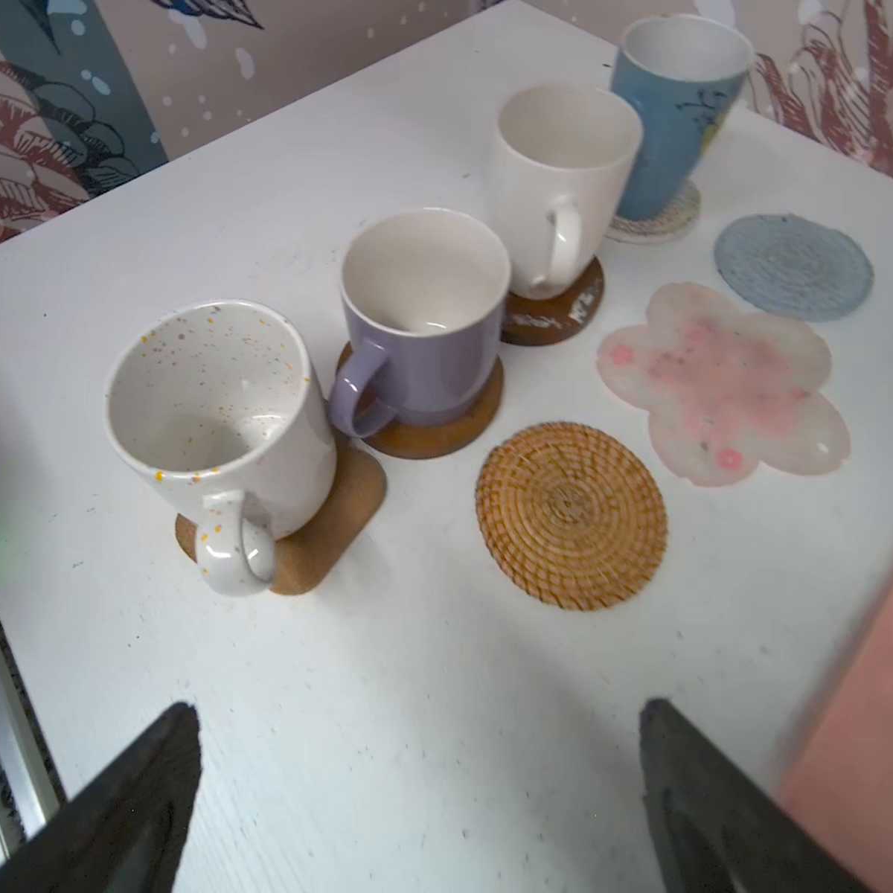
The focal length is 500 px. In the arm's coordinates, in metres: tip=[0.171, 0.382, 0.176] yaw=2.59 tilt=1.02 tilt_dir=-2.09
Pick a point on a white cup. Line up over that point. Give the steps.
White cup: at (217, 426)
Going straight down, the gripper lands at: (433, 750)
Error right in the image ~ -0.124 m
Error up in the image ~ 0.154 m
Image right, in the arm's axes = (cos(yaw), sin(yaw)) = (cos(2.59), sin(2.59)) = (-0.852, 0.524)
Image up, in the arm's axes = (-sin(yaw), cos(yaw)) = (-0.524, -0.852)
Move = error right * image right + error up * image up = -0.124 * (-0.852, 0.524) + 0.154 * (-0.524, -0.852) = (0.025, -0.196) m
Goal = tip + move = (0.171, 0.382) + (0.025, -0.196) = (0.196, 0.186) m
Length of the move = sqrt(0.025**2 + (-0.196)**2) = 0.198 m
Lined up already (within 0.02 m)? 0.198 >= 0.02, so no
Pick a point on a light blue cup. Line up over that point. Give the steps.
Light blue cup: at (684, 60)
Going straight down, the gripper lands at: (433, 750)
Error right in the image ~ 0.183 m
Error up in the image ~ 0.389 m
Image right, in the arm's axes = (cos(yaw), sin(yaw)) = (cos(2.59), sin(2.59)) = (-0.852, 0.524)
Image up, in the arm's axes = (-sin(yaw), cos(yaw)) = (-0.524, -0.852)
Move = error right * image right + error up * image up = 0.183 * (-0.852, 0.524) + 0.389 * (-0.524, -0.852) = (-0.360, -0.236) m
Goal = tip + move = (0.171, 0.382) + (-0.360, -0.236) = (-0.189, 0.146) m
Length of the move = sqrt((-0.360)**2 + (-0.236)**2) = 0.430 m
Lined up already (within 0.02 m)? 0.430 >= 0.02, so no
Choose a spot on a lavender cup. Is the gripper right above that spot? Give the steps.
Lavender cup: at (426, 274)
Going straight down, the gripper lands at: (433, 750)
Error right in the image ~ 0.000 m
Error up in the image ~ 0.227 m
Image right, in the arm's axes = (cos(yaw), sin(yaw)) = (cos(2.59), sin(2.59)) = (-0.852, 0.524)
Image up, in the arm's axes = (-sin(yaw), cos(yaw)) = (-0.524, -0.852)
Move = error right * image right + error up * image up = 0.000 * (-0.852, 0.524) + 0.227 * (-0.524, -0.852) = (-0.119, -0.193) m
Goal = tip + move = (0.171, 0.382) + (-0.119, -0.193) = (0.052, 0.189) m
Length of the move = sqrt((-0.119)**2 + (-0.193)**2) = 0.227 m
Lined up (within 0.02 m)? 0.227 >= 0.02, so no
